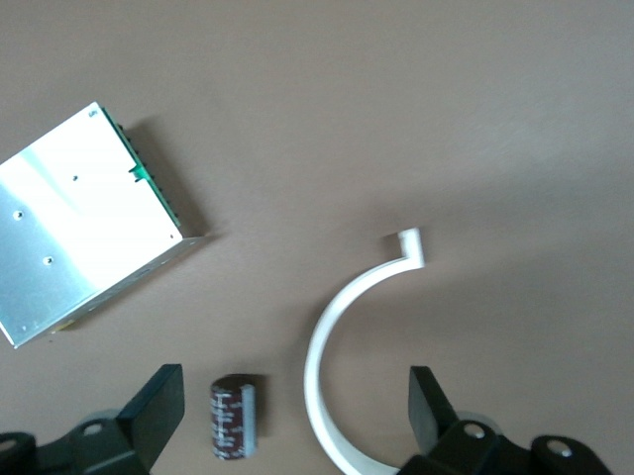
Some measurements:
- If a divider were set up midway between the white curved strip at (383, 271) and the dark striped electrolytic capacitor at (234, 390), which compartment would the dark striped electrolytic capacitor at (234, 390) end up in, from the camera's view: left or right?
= left
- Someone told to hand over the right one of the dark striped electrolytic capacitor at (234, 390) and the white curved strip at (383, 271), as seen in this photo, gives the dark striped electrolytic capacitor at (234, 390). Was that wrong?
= yes
